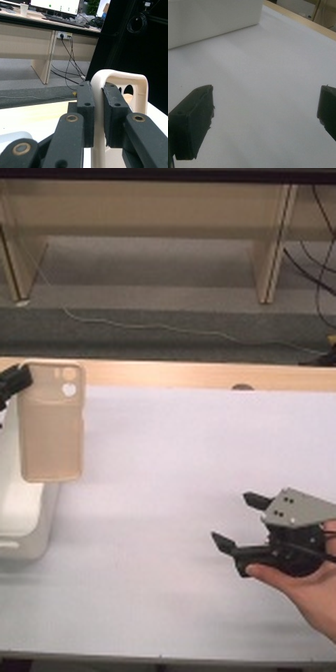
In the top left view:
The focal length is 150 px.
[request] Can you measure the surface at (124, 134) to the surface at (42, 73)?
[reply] roughly 1.92m
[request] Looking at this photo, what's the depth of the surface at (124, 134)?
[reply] roughly 0.08m
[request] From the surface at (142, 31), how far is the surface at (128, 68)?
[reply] roughly 0.35m
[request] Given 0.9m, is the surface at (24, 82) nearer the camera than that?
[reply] nope
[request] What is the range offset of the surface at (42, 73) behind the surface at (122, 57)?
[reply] roughly 0.41m
